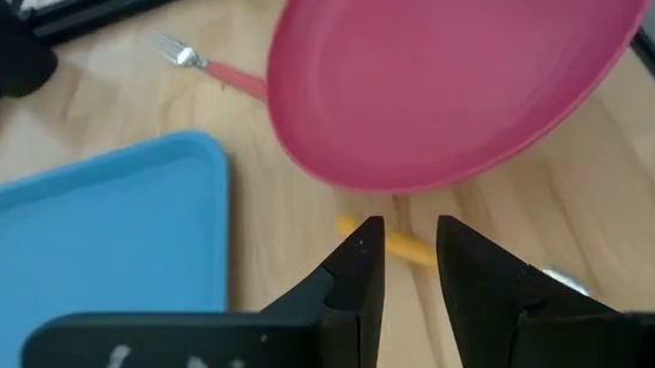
How much approach distance remains between the fingertips and the tray located at [111, 223]?
Answer:
Looks like 23.4 cm.
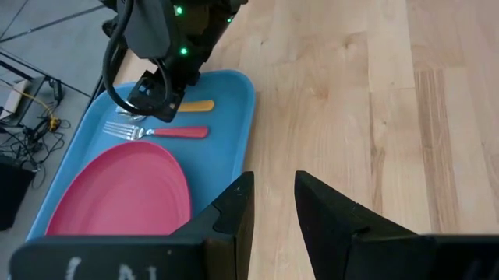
How much approach distance remains between the fingertips and the fork located at [130, 132]?
Answer:
Looks like 31.7 cm.
